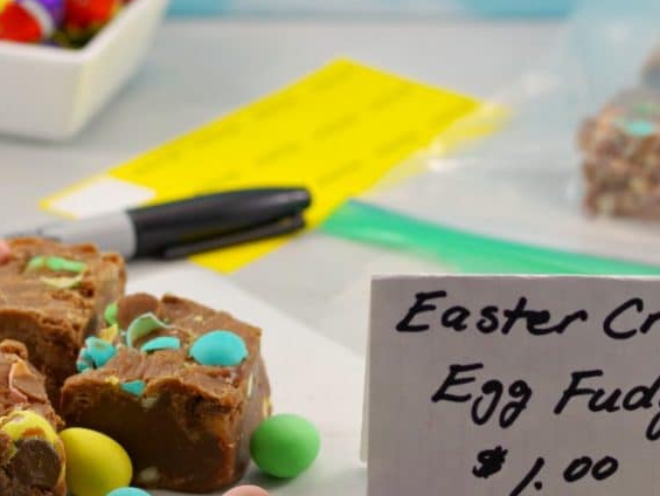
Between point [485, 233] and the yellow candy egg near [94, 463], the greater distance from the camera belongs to point [485, 233].
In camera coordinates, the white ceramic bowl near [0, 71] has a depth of 29.6 inches.
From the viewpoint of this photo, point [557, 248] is 27.5 inches away.
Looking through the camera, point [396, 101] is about 32.2 inches away.
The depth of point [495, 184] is 29.3 inches.
